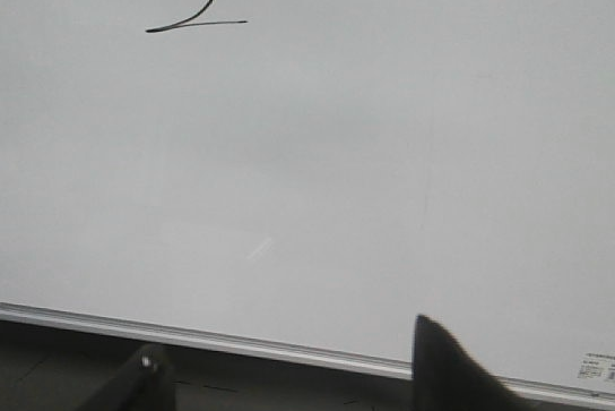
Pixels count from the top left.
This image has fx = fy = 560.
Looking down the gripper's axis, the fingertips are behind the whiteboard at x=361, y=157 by 30.5cm.
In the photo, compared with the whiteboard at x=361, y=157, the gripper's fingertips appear lower.
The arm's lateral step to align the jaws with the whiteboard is 5.0cm right.
